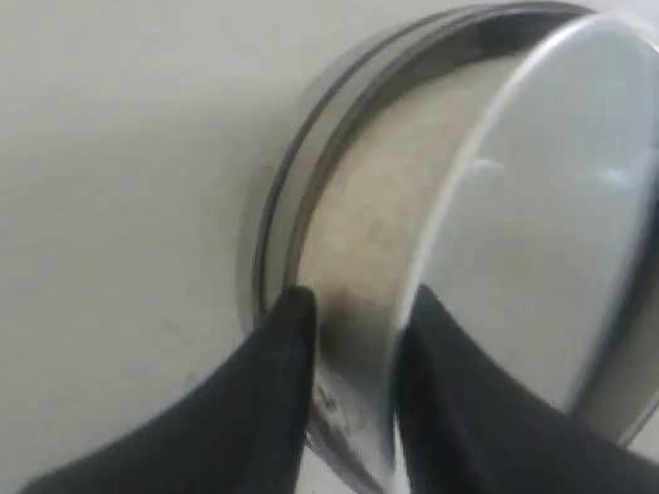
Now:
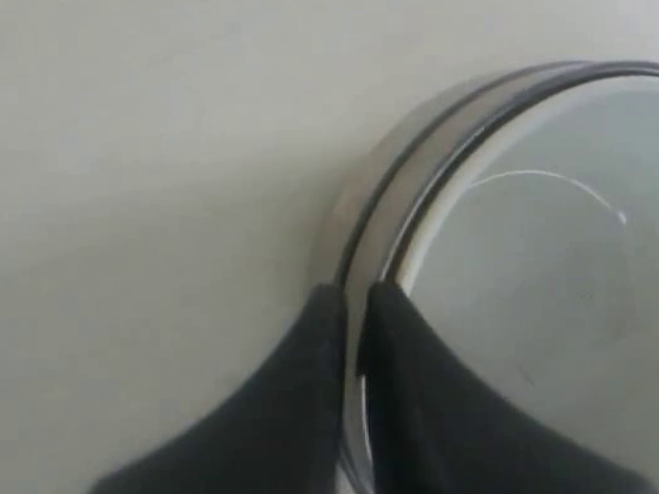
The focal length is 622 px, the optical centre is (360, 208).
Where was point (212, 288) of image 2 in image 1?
[151, 231]
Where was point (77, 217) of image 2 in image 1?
[14, 154]
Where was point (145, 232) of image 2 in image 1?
[83, 173]
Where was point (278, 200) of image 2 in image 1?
[219, 148]
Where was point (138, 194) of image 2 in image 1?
[77, 135]
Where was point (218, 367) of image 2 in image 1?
[157, 310]
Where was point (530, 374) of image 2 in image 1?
[461, 323]
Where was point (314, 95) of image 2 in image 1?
[257, 46]
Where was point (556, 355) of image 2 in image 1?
[487, 306]
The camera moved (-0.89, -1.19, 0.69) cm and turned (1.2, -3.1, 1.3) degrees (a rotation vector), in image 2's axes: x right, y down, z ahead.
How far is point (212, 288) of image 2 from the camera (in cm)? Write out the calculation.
In image 1: (151, 231)
Lens distortion: small
Without the rotation = (151, 231) rotated by (-1.2, 3.1, -1.3) degrees = (188, 248)
Disparity in y = 248 − 288 = -40 px
Pixels from centre = 248 − 208 = 40 px
Depth = (focal length × move down − pixels from centre × move ahead) / disparity = (622 × (-1.19) − 40 × 0.69) / (-40) = (-740.18 − 27.6) / (-40) = -767.78 / (-40) = 19.2 cm
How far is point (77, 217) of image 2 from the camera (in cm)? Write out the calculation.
In image 1: (14, 154)
Lens distortion: small
Without the rotation = (14, 154) rotated by (-1.2, 3.1, -1.3) degrees = (56, 176)
Disparity in y = 176 − 217 = -41 px
Pixels from centre = 176 − 208 = -32 px
Depth = (focal length × move down − pixels from centre × move ahead) / disparity = (622 × (-1.19) − (-32) × 0.69) / (-41) = (-740.18 − (-22.08)) / (-41) = -718.1 / (-41) = 17.5 cm
